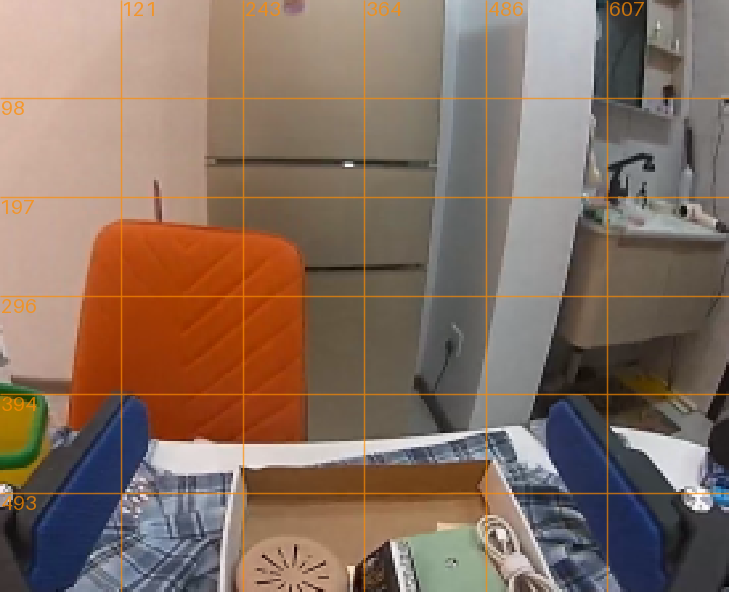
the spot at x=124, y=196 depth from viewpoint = 1386 millimeters
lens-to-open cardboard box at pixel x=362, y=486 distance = 416 millimeters
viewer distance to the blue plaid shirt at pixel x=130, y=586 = 276 millimeters
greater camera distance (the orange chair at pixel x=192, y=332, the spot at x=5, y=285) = the spot at x=5, y=285
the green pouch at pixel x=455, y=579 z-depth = 312 millimeters
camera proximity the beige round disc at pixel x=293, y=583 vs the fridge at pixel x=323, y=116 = the beige round disc
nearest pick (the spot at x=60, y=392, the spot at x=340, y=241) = the spot at x=340, y=241
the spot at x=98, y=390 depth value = 655 millimeters
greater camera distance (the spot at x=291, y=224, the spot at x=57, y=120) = the spot at x=57, y=120
